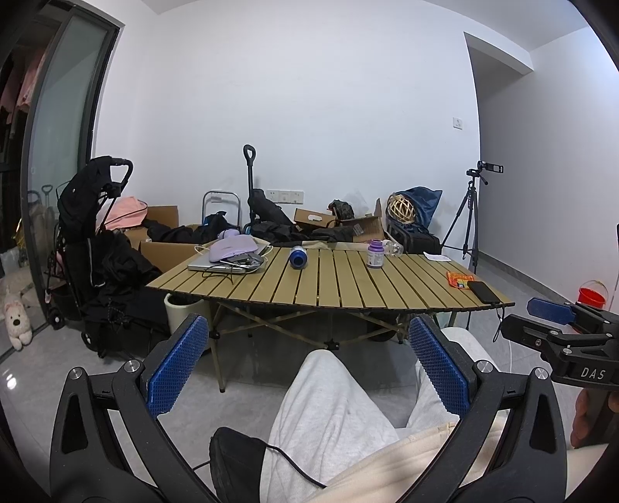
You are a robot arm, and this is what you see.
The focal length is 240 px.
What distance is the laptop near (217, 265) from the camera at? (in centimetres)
75.8
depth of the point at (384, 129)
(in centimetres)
144.8
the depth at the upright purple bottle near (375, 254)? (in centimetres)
84.6
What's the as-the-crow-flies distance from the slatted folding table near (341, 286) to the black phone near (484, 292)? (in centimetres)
48.6
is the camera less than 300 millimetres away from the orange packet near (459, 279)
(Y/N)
N
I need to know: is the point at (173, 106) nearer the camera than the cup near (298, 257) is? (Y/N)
N
